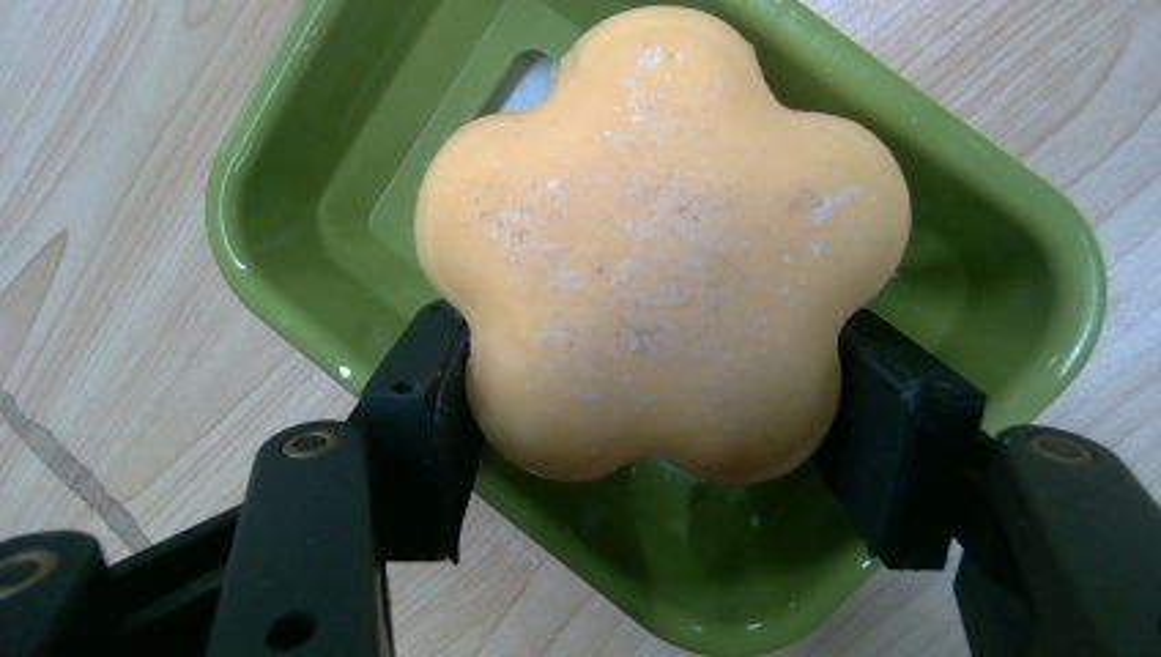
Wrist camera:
Q1. For a 0.03 m opening, is the flower-shaped orange soap located at (664, 223) narrow enough?
A. Yes
B. No
A1. B.

